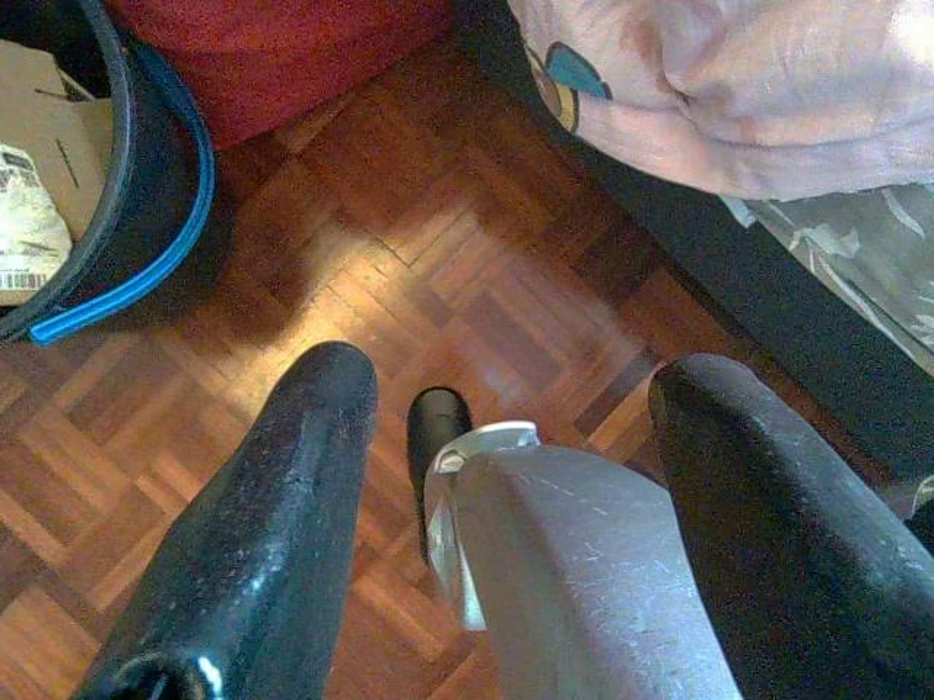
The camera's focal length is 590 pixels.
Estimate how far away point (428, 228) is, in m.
0.646
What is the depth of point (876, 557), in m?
0.057
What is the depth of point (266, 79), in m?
0.526
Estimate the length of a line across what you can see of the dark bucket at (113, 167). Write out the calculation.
Physical span ≈ 17.1 cm
Edges: (113, 28), (113, 312)
Span in the image = 312 − 28 = 284 px
